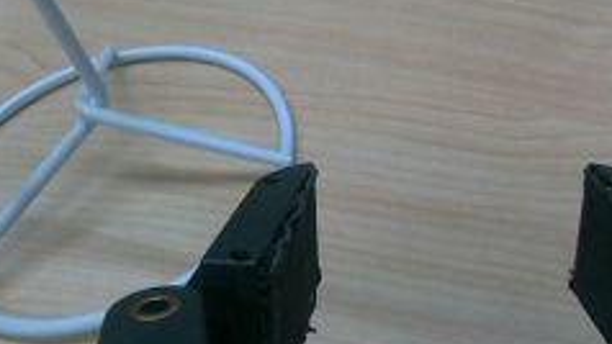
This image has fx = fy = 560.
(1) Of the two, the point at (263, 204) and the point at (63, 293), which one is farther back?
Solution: The point at (63, 293).
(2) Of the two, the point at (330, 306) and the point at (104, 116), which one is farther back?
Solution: The point at (104, 116).
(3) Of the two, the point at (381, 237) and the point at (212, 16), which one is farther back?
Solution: The point at (212, 16).
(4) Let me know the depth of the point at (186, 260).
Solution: 191mm.
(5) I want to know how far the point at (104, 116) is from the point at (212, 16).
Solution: 99mm.
